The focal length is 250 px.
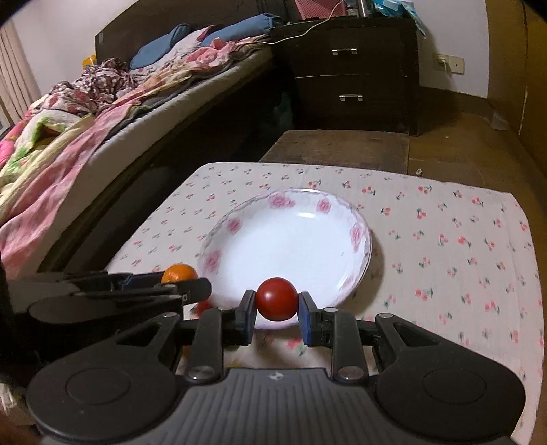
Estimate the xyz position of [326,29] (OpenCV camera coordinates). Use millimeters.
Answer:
(185, -760, 684)

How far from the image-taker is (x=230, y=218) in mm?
319

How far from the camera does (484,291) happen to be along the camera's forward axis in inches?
7.66

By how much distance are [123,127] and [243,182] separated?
27.1 cm

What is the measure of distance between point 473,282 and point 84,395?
11.94 inches

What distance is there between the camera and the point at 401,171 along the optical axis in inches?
14.56

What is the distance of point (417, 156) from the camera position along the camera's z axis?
2.640ft

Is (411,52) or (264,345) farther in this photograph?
(411,52)

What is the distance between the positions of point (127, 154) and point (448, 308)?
1.772ft

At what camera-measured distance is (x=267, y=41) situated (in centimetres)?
77.7

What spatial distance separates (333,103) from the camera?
0.930 metres

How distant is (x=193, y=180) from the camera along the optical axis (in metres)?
0.472

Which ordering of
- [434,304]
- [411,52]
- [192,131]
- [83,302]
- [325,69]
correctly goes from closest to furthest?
1. [83,302]
2. [434,304]
3. [192,131]
4. [411,52]
5. [325,69]

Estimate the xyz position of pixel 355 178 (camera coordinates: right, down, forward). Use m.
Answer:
(0.115, -0.086, 0.350)

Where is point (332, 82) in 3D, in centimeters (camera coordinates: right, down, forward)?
(22.3, -61.4, 85.8)

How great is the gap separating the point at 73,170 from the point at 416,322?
20.36 inches

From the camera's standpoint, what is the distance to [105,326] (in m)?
0.089

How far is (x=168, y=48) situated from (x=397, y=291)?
1.427 metres

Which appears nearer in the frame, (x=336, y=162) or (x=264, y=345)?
(x=264, y=345)

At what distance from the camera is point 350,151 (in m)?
0.440

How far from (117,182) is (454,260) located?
0.534 m

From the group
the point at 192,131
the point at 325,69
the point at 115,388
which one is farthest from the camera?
the point at 325,69

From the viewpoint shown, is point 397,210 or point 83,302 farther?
point 397,210
